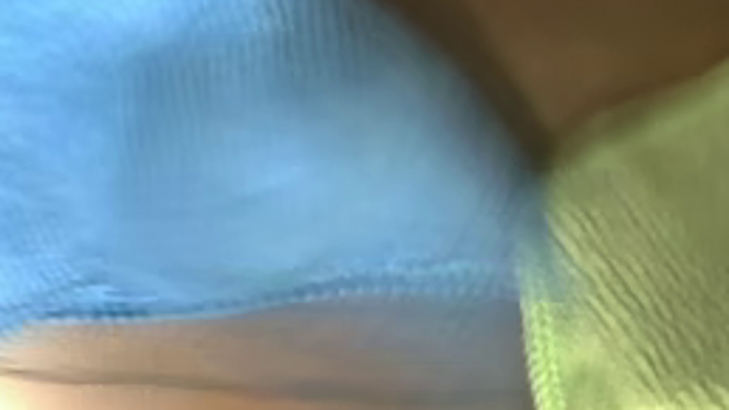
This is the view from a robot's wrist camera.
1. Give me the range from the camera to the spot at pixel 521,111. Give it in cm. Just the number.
17.2
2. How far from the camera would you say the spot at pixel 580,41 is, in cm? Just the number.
17.0
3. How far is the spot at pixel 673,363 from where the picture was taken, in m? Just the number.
0.154
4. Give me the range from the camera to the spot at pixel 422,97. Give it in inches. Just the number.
6.4
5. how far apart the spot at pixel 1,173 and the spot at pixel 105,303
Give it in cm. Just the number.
3.2
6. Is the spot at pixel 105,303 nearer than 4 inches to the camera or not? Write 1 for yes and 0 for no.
0
